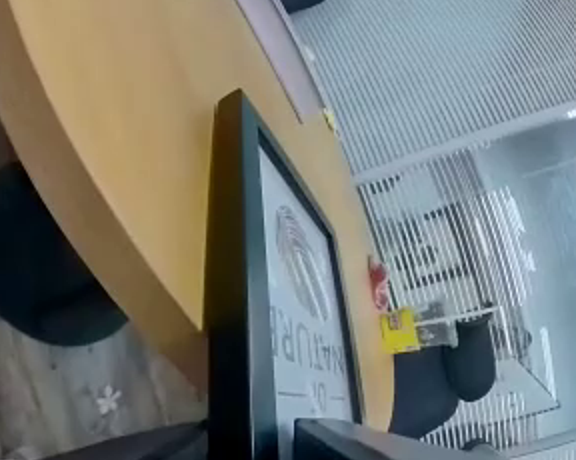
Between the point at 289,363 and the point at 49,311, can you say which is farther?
the point at 49,311

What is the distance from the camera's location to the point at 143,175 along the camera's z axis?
0.083 m

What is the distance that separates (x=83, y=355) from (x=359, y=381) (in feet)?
2.634

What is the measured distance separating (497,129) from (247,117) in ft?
3.562

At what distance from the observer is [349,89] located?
1.102 m

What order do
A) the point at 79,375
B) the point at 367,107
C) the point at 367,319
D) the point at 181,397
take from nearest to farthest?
1. the point at 367,319
2. the point at 79,375
3. the point at 181,397
4. the point at 367,107

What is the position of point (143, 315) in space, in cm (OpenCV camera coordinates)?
(-4.4, 2.5, 8.3)

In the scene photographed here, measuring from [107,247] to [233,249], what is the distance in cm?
4.5

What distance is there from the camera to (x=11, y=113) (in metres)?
0.060

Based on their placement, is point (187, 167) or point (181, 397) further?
point (181, 397)

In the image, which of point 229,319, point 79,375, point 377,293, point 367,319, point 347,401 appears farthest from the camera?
point 79,375

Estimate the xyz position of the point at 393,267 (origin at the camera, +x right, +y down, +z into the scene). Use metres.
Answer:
(0.361, 0.122, 1.012)

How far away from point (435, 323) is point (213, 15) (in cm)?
54.1

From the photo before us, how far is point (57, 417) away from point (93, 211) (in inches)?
32.47

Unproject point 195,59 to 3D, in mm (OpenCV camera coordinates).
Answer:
(-47, -92, 148)

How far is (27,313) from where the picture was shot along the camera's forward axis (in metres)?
0.543

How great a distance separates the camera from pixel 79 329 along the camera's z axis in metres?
0.606

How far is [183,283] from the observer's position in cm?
8.4

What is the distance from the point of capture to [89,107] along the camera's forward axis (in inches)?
2.78

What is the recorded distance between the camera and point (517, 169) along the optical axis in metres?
0.920

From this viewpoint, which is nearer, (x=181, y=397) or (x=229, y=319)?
(x=229, y=319)

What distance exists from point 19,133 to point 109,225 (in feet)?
0.119

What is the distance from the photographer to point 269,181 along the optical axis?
0.146 metres
